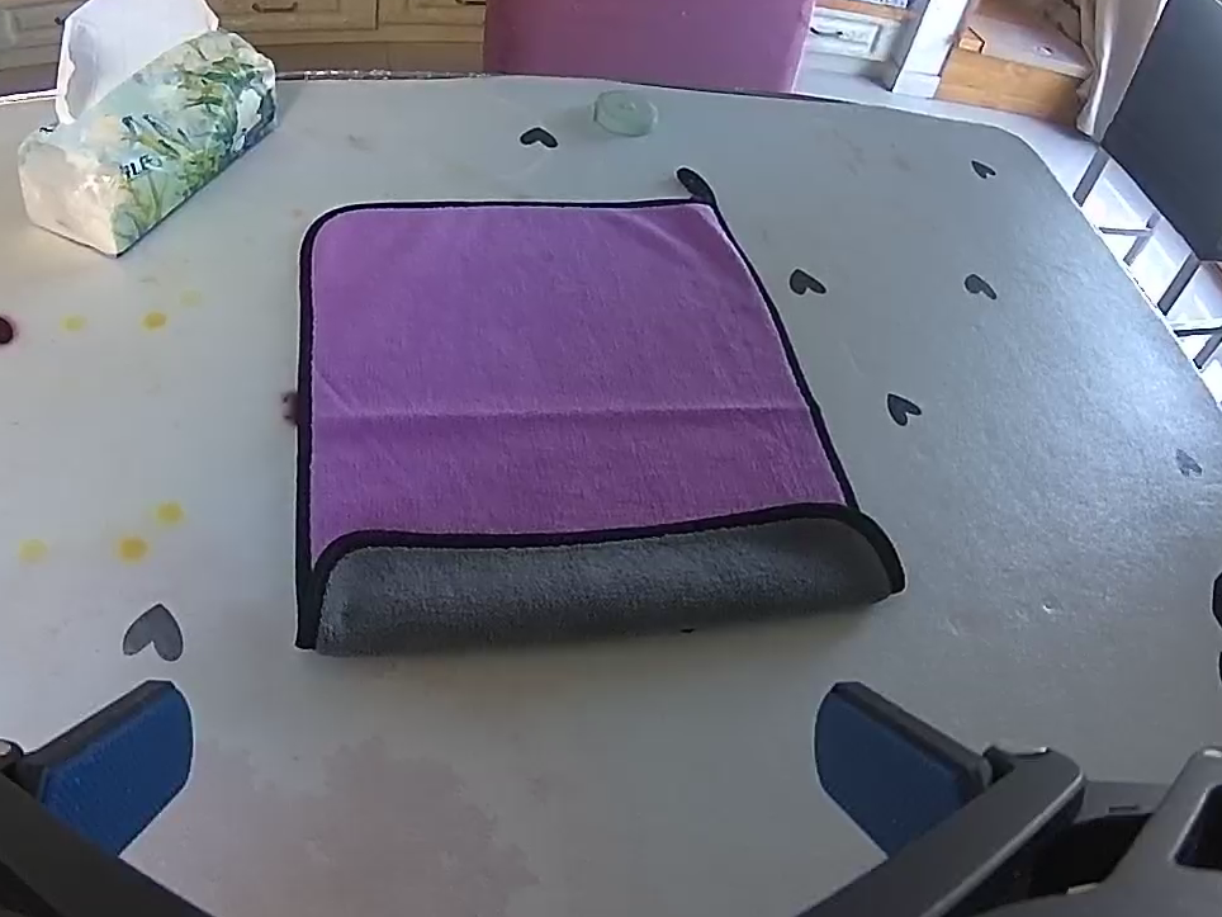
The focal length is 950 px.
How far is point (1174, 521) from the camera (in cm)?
52.2
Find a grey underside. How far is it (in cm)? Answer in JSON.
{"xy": [389, 600], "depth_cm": 41.0}
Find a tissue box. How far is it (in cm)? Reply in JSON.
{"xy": [100, 176], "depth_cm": 50.3}
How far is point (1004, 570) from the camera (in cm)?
48.3
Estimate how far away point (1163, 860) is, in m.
0.063
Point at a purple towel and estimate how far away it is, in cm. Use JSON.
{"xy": [558, 417], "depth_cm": 50.3}
